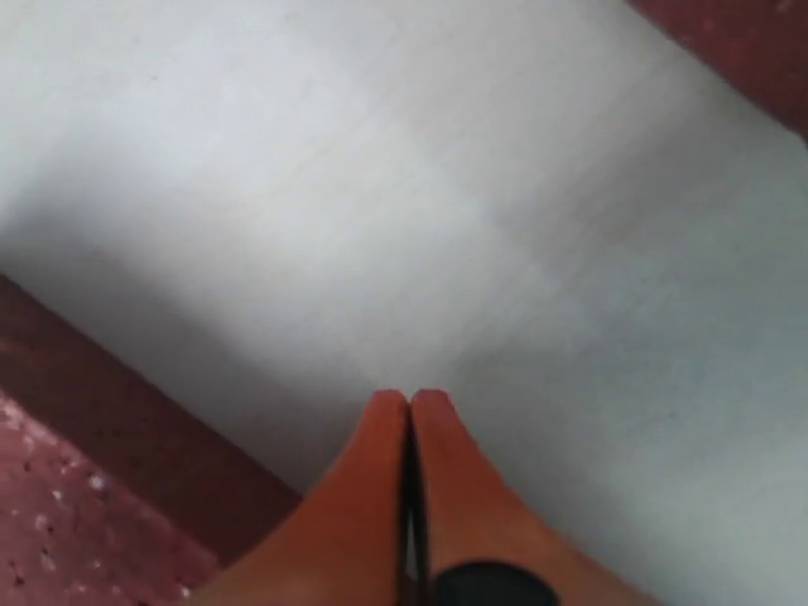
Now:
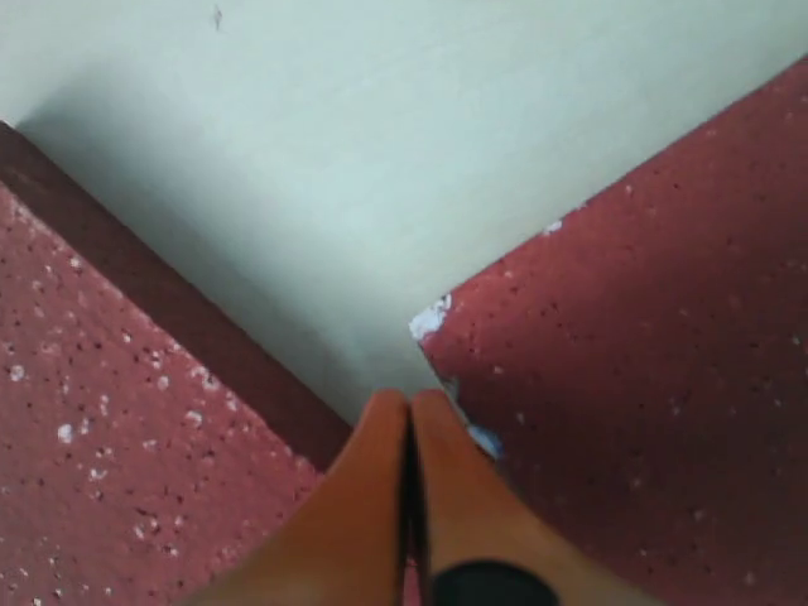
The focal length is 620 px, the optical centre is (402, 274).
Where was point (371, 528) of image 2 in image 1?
on the gripper
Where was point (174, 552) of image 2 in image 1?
out of view
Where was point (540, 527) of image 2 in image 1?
on the gripper
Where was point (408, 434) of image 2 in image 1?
on the gripper
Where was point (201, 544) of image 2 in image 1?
out of view
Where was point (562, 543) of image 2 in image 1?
on the gripper
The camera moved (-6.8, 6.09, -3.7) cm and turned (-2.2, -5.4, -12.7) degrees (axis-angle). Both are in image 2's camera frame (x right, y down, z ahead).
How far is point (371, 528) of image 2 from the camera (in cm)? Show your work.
In image 1: it moves with the camera, so can't triangulate
Estimated depth ≈ 7.2 cm
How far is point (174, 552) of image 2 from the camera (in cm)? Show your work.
In image 1: out of view, so can't triangulate
Estimated depth ≈ 16.0 cm
